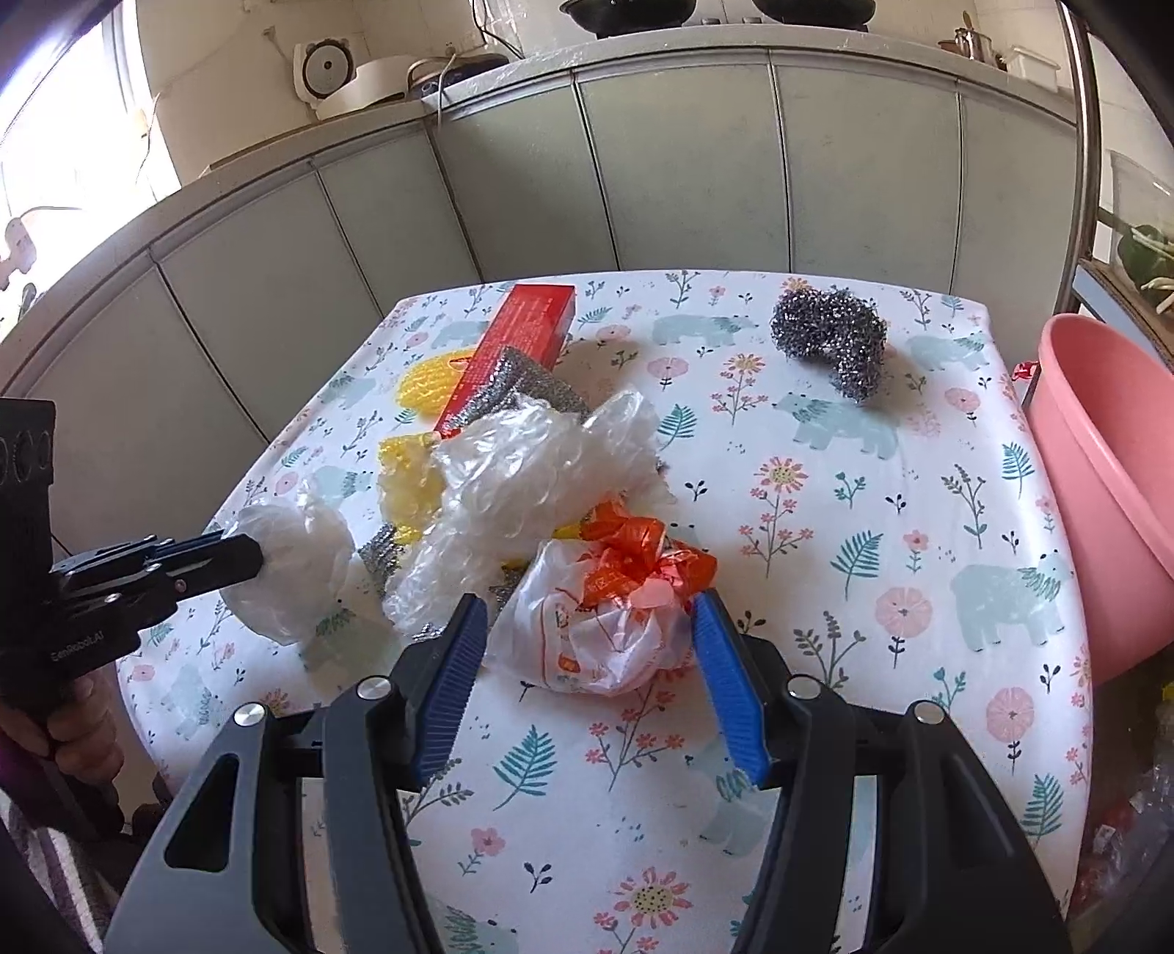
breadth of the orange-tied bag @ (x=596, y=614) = 5.1 centimeters
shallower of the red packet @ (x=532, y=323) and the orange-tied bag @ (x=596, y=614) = the orange-tied bag
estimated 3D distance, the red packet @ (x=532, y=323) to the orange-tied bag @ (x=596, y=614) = 18.0 centimeters
